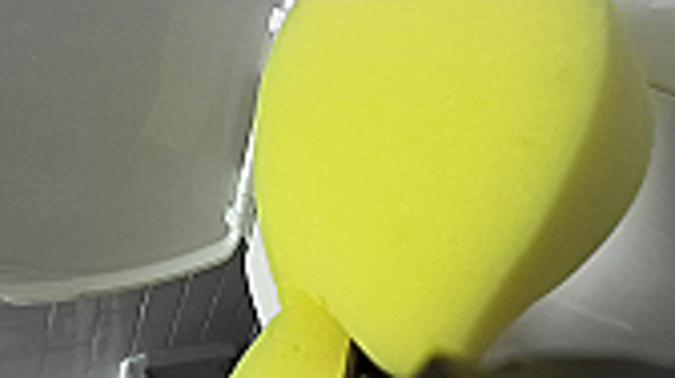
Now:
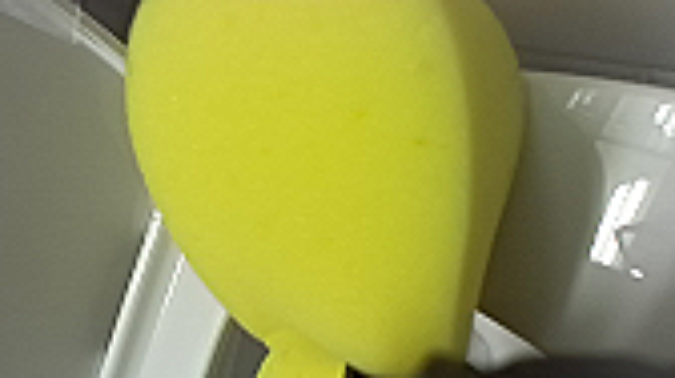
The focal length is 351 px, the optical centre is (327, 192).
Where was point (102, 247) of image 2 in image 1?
[235, 84]
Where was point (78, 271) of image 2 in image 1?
[220, 103]
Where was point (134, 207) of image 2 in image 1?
[255, 51]
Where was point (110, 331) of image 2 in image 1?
[244, 153]
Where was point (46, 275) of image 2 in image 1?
[200, 104]
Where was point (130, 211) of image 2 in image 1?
[253, 55]
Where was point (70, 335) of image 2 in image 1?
[219, 153]
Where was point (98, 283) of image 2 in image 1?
[234, 114]
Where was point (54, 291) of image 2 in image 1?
[206, 117]
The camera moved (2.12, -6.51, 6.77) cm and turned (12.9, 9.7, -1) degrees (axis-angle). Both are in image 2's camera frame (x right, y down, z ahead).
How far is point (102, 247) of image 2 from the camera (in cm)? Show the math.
Match in image 1: (235, 84)
Lens distortion: small
Corrected for the turn = (235, 84) rotated by (-12.9, -9.7, 1) degrees = (175, 160)
Shift in y = 160 - 247 = -87 px
Pixels from centre = 160 - 192 = -32 px
Depth = (focal length × move down - pixels from centre × move ahead) / shift = (351 × (-6.51) - (-32) × 6.77) / (-87) = (-2285.01 - (-216.64)) / (-87) = -2068.37 / (-87) = 23.8 cm
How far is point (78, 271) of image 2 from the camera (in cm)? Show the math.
Match in image 1: (220, 103)
Lens distortion: small
Corrected for the turn = (220, 103) rotated by (-12.9, -9.7, 1) degrees = (156, 178)
Shift in y = 178 - 271 = -93 px
Pixels from centre = 178 - 192 = -14 px
Depth = (focal length × move down - pixels from centre × move ahead) / shift = (351 × (-6.51) - (-14) × 6.77) / (-93) = (-2285.01 - (-94.78)) / (-93) = -2190.23 / (-93) = 23.6 cm
